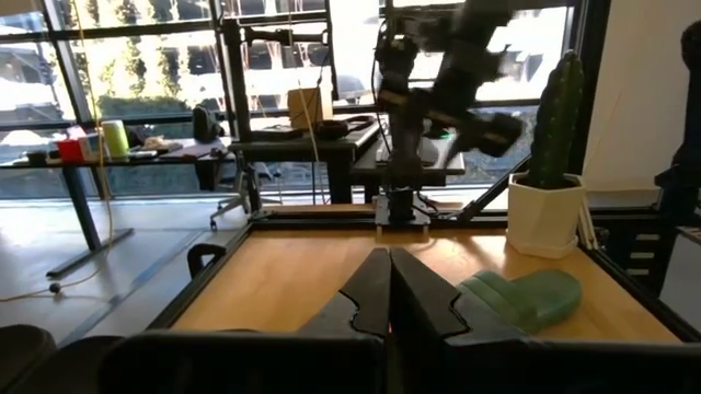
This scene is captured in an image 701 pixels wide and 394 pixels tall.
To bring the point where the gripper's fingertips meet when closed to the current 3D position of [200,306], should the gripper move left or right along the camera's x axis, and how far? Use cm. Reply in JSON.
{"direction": "left", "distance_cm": 25.7}

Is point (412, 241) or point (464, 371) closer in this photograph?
point (464, 371)

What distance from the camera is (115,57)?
3232mm

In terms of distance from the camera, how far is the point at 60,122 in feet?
11.36

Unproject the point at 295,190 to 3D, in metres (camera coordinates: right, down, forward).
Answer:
(-0.503, -0.083, 3.043)

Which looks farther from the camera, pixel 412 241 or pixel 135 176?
pixel 135 176

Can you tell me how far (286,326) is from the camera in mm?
518

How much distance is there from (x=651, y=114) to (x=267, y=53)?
3.25m

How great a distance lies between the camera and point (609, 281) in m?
0.58

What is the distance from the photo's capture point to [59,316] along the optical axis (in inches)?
76.50

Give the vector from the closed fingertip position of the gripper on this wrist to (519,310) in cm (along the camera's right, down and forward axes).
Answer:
(20.6, 12.4, 34.9)

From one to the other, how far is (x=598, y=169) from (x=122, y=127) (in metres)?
3.68

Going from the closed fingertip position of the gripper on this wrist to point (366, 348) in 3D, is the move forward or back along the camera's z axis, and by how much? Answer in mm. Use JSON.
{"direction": "back", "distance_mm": 74}

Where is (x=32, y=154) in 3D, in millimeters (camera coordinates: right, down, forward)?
(-1992, -284, 2170)

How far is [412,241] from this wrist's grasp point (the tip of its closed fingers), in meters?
0.67

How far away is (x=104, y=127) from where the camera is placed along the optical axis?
2100mm

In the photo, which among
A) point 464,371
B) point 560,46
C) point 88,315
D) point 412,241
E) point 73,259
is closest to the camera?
point 464,371

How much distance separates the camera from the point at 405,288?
0.08 meters

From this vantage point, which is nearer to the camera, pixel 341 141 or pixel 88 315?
pixel 341 141

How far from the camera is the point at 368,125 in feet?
4.57

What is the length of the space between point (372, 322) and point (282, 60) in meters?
3.36

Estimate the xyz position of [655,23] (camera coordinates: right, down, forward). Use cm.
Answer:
(226.5, -133.1, 263.5)

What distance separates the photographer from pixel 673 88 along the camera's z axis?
9.085 feet

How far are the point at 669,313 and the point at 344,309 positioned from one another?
0.64 m

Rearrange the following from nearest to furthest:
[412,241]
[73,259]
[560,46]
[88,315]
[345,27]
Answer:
[412,241] < [345,27] < [88,315] < [73,259] < [560,46]

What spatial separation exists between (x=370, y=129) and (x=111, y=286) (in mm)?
1991

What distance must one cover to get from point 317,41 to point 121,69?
2.96m
